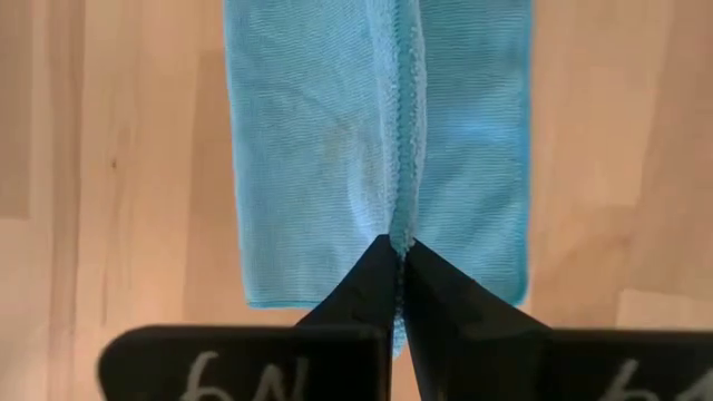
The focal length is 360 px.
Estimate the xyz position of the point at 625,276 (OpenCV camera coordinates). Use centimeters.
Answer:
(16.0, 4.5, 20.8)

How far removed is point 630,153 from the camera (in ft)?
0.668

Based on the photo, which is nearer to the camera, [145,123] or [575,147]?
[575,147]

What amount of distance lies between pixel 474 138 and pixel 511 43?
59 mm

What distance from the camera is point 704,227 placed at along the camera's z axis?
0.199 meters

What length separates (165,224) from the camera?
0.260 meters

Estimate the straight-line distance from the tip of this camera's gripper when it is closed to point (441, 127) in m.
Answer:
0.133

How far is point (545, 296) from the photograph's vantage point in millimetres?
217

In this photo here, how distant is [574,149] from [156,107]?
0.901 ft

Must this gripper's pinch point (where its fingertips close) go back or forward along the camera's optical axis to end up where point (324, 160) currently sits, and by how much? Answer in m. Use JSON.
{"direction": "forward", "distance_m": 0.118}

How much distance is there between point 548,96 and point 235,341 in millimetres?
228

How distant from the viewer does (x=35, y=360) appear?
0.950 ft

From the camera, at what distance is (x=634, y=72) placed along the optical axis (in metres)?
0.200

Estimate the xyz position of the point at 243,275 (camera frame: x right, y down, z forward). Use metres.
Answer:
(-0.074, 0.053, 0.249)

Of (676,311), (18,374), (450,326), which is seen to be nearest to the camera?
(450,326)

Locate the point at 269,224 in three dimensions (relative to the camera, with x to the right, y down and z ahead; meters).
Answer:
(-0.054, 0.017, 0.238)

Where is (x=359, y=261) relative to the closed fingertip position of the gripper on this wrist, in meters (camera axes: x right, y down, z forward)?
(-0.009, -0.003, -0.020)

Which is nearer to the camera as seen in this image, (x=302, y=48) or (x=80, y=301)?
(x=302, y=48)

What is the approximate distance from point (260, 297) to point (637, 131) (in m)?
0.251

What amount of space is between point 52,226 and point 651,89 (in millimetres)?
416

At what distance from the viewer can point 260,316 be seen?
250 millimetres

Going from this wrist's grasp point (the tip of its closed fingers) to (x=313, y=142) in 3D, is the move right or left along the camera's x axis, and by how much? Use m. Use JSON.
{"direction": "left", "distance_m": 0.034}

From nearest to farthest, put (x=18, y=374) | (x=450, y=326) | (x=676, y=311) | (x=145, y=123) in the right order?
1. (x=450, y=326)
2. (x=676, y=311)
3. (x=145, y=123)
4. (x=18, y=374)

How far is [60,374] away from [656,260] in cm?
42.8

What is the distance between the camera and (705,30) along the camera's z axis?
0.633 feet

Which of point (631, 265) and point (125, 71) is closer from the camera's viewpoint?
point (631, 265)

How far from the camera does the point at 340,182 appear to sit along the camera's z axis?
8.90 inches
